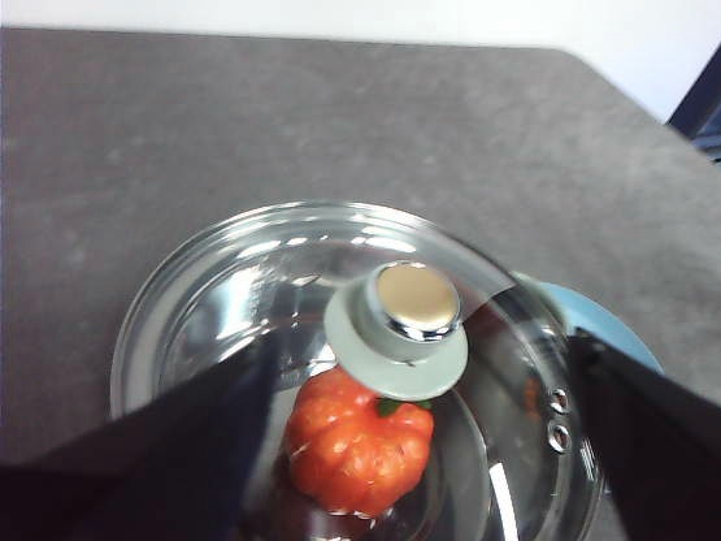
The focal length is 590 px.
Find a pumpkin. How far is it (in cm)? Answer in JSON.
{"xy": [359, 442], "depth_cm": 30.3}
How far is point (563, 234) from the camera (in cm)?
69.6
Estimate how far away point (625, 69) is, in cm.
133.7
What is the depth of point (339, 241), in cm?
37.4
